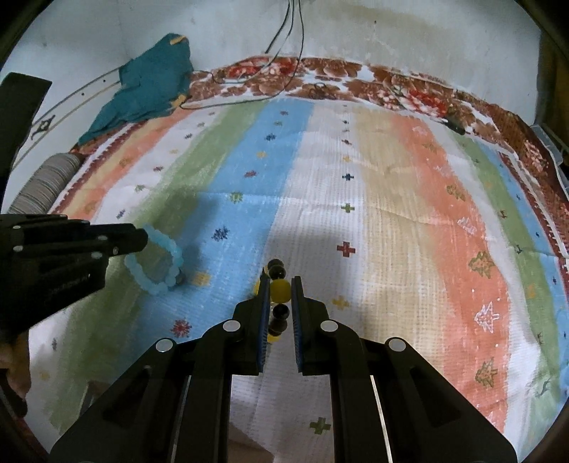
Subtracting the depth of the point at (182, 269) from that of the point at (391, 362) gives -16.5 centimeters.
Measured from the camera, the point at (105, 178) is 35.8 centimeters away.
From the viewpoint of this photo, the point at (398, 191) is 27.6 centimeters away.
